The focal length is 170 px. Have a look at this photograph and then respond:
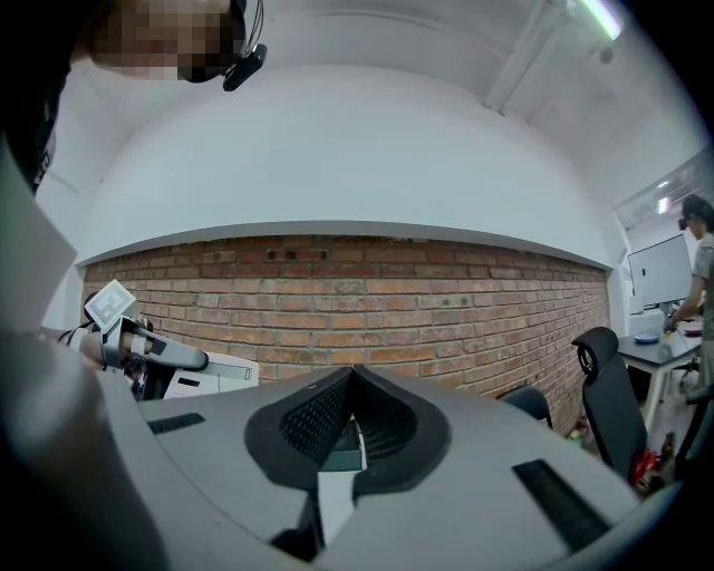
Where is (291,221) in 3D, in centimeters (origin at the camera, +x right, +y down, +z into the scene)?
(-18.9, -17.9, 46.0)

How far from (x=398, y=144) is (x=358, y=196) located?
0.334 m

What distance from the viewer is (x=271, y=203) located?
0.465 metres

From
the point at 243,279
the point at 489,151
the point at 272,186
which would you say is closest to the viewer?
the point at 272,186

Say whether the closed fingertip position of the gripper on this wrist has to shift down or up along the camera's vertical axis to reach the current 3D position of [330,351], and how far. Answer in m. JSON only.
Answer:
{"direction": "down", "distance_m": 0.174}

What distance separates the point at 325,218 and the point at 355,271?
21.0 centimetres

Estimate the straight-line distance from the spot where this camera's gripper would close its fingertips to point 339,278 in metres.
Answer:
0.478

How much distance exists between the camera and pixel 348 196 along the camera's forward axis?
0.481m

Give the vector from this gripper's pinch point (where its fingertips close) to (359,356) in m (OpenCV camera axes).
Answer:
(0.018, 0.189, 0.420)

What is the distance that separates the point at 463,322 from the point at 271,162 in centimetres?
93.0

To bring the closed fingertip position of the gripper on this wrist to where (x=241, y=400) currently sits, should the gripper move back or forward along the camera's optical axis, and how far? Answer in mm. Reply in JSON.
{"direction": "back", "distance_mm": 56}

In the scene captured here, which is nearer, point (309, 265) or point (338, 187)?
point (338, 187)

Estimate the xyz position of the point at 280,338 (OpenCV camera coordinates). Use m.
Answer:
(-0.253, 0.188, 0.522)

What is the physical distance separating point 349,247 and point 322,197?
19.6 cm

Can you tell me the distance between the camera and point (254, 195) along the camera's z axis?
46.8 centimetres

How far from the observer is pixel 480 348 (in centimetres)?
55.2

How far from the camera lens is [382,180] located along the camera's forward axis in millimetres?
502

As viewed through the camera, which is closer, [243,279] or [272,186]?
[272,186]

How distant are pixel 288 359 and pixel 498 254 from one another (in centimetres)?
97.1

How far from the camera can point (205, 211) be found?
45.1cm

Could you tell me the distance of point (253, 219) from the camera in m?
0.453

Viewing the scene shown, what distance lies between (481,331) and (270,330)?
0.788 meters

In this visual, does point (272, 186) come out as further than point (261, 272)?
No

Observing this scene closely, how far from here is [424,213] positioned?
1.599ft

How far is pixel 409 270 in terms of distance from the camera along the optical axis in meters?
0.598

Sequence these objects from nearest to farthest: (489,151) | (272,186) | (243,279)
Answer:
(272,186) < (243,279) < (489,151)

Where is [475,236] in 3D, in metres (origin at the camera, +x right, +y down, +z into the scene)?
(0.442, -0.169, 0.538)
